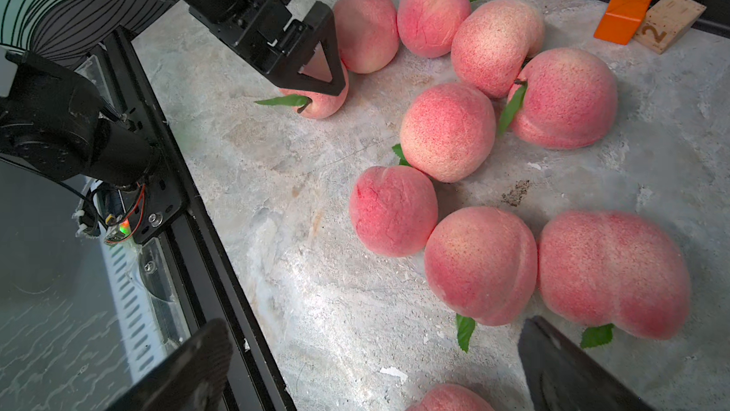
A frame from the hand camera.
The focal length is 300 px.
### how far ahead along the gripper direction is the peach seen at <613, 272>
Round it.
0.06 meters

### The peach seen at <613, 272> left of the gripper?
Nope

### Say the move that gets the fingers lined up with the small orange cube. Round it.
Right 0.22 meters / up 0.08 meters

